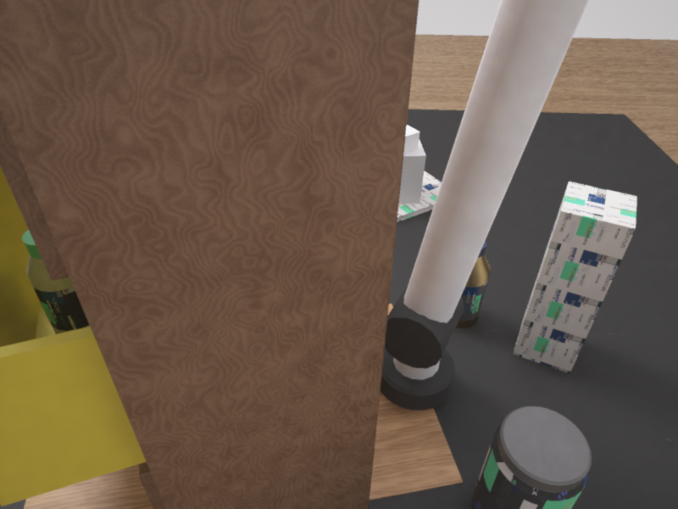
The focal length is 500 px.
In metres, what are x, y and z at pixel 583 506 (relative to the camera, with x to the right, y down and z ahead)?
(0.243, 0.250, 0.500)

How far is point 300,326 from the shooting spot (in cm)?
29.8

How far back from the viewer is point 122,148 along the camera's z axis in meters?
0.201

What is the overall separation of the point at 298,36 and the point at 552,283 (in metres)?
0.467

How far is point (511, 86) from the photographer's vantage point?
0.352m

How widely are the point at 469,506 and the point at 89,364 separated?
0.395 m

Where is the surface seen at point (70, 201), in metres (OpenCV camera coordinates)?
(-0.110, -0.022, 0.206)

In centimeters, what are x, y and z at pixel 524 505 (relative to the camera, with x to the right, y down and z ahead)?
(15.0, 20.3, 40.8)

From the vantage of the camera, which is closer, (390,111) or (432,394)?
(390,111)

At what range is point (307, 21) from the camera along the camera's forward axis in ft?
0.648

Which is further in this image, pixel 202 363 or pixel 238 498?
pixel 238 498

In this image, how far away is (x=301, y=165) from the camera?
0.234 meters

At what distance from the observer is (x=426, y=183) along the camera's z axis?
98.0cm

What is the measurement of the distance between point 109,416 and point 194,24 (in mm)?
238

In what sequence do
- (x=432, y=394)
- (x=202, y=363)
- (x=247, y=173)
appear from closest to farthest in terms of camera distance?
(x=247, y=173)
(x=202, y=363)
(x=432, y=394)

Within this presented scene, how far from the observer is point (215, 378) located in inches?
11.74

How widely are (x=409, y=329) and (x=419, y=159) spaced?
1.408 feet

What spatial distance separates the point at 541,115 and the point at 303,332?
118.5 centimetres

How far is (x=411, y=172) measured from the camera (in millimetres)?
881

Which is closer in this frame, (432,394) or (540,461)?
(540,461)

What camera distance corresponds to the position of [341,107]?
22.4 centimetres

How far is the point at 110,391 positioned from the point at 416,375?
358 mm

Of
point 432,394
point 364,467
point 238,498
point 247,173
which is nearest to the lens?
point 247,173
